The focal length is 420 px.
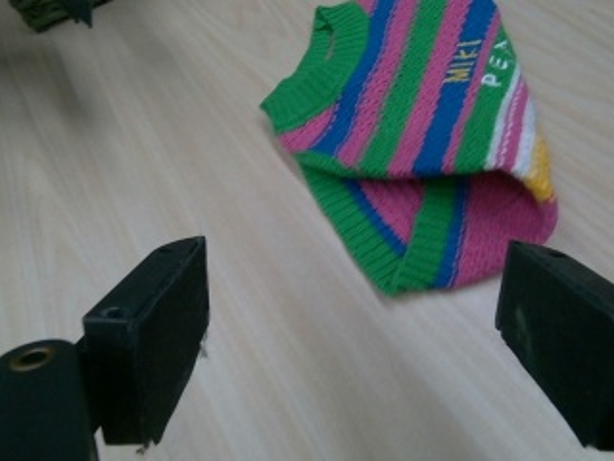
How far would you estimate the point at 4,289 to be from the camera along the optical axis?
0.225 meters

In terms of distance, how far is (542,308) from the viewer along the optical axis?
0.081 metres

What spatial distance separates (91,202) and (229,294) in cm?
10.8

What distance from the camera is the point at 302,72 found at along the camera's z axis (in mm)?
259

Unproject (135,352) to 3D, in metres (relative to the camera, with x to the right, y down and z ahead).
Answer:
(-0.026, 0.018, 0.062)

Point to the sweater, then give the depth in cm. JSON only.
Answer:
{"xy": [425, 152], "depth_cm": 20.6}

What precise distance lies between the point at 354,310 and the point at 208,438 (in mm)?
83

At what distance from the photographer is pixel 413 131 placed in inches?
8.57

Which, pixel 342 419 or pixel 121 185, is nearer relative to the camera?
pixel 342 419

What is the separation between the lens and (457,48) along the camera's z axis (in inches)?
9.19

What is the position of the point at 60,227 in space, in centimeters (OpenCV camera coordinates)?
(-14.1, -0.2, 23.9)

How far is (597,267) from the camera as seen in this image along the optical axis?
7.32 inches

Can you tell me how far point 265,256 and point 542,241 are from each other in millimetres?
132

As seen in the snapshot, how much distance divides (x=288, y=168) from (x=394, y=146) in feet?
0.198

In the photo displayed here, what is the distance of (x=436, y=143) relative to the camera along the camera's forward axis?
0.680 feet

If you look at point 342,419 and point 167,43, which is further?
point 167,43

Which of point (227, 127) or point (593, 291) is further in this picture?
point (227, 127)

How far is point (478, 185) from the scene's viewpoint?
20.5cm
